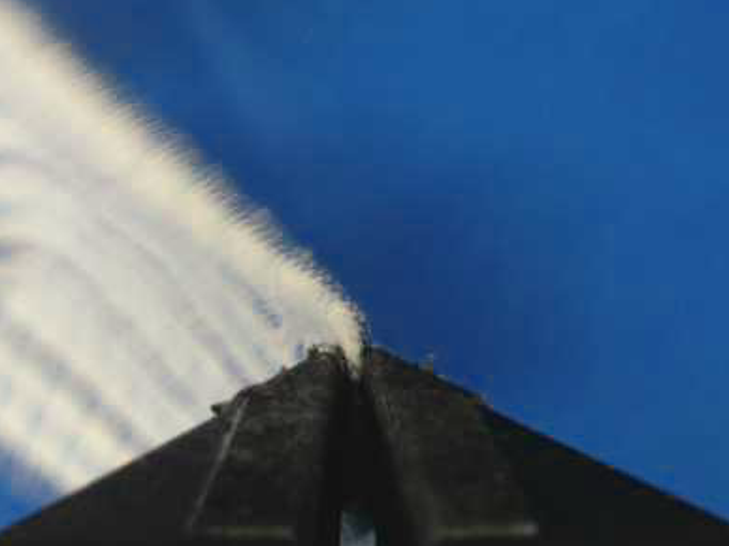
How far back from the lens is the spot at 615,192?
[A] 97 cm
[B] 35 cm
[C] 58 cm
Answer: [B]
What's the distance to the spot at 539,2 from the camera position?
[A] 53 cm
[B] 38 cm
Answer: [B]
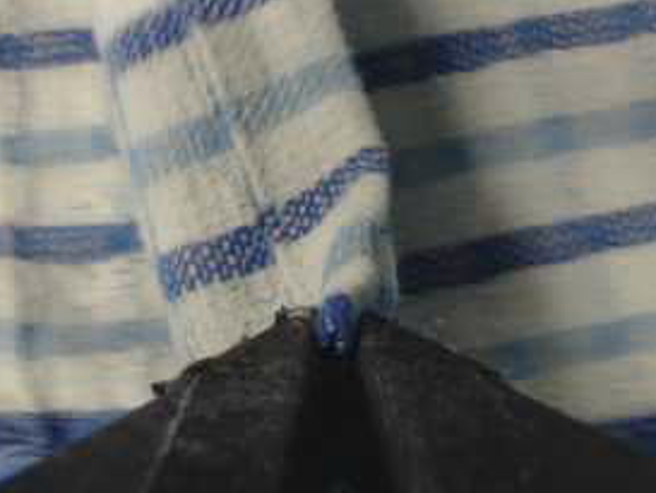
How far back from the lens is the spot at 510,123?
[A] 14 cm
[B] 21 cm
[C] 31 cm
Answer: [B]
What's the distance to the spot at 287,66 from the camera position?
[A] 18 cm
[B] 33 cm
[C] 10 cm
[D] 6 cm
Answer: [A]
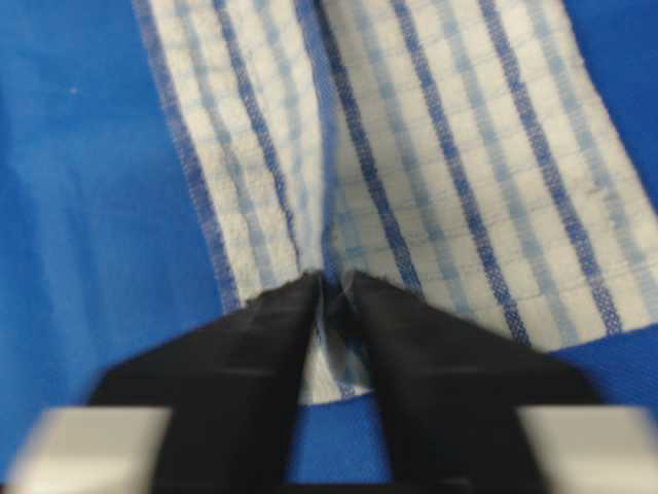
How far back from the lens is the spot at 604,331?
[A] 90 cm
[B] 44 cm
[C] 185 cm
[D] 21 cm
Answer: [D]
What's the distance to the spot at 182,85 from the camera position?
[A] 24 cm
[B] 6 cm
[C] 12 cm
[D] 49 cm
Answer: [A]
